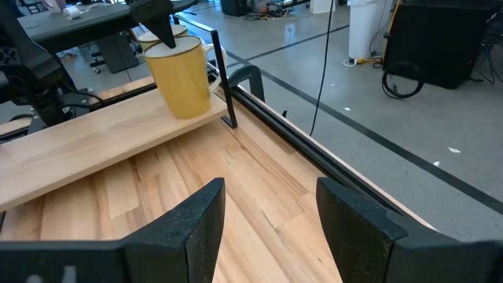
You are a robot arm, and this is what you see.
[request] What horizontal-and-vertical displacement aligns the gripper with the white handle? Answer in a sentence.
[reply] In the plane perpendicular to the gripper's axis, the tool must move to align with the white handle by 7.8 cm to the left and 5.6 cm up.
[request] How far must the arm move sideways so the gripper is aligned with the mug near (177,64)? Answer in a sentence.
[reply] The sideways correction needed to align the end effector with the mug near (177,64) is 12.0 cm to the left.
[request] Determine the axial distance between the fingertips and the white handle. Answer in a sentence.
[reply] Along where the gripper points, the separation between its tips and the white handle is 35.0 cm.
[request] wrist cam says up or down from the gripper's centerline for the mug near (177,64)? Answer in a sentence.
[reply] In the wrist camera frame, the gripper points at the mug near (177,64) by going up.
